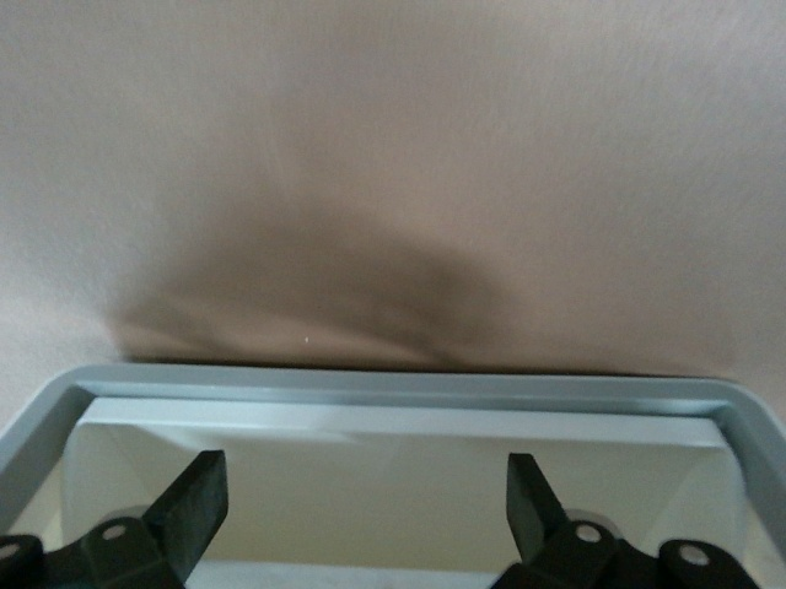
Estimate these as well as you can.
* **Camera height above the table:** 13.5 cm
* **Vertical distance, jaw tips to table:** 4.8 cm
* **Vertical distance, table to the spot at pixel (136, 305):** 0.0 cm
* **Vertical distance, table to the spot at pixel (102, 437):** 3.5 cm
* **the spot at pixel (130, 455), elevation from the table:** 3.4 cm
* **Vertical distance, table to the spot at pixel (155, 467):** 3.5 cm
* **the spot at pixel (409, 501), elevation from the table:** 3.1 cm
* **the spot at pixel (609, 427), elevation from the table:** 2.1 cm
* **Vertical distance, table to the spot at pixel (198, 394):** 1.9 cm
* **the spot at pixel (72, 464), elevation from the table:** 4.7 cm
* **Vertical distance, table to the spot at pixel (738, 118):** 0.0 cm
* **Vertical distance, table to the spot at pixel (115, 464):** 3.9 cm
